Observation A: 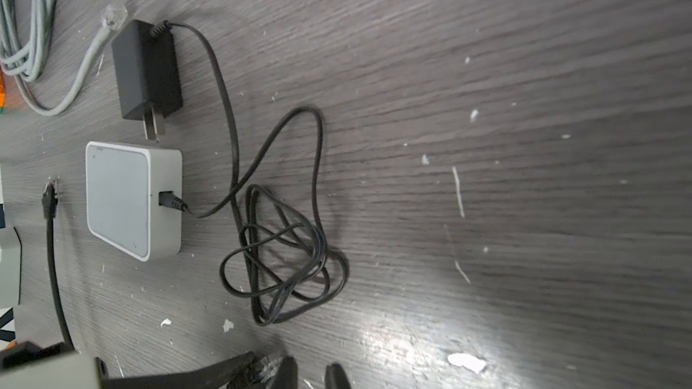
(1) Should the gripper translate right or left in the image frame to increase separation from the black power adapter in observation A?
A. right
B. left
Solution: A. right
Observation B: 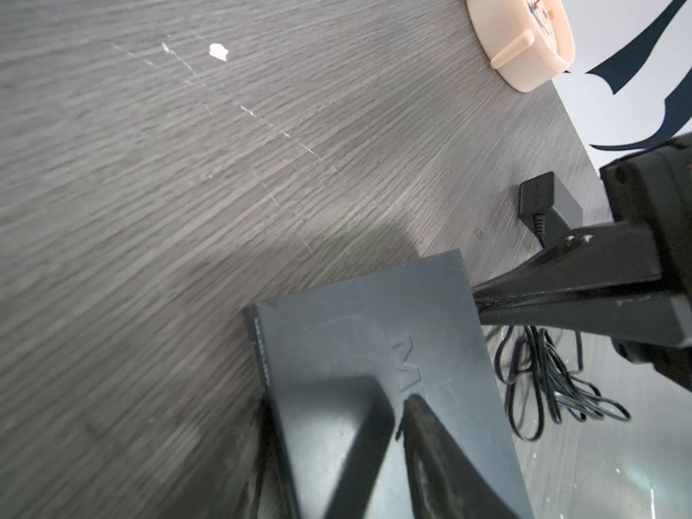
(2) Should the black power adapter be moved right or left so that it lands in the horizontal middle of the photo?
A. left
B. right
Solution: A. left
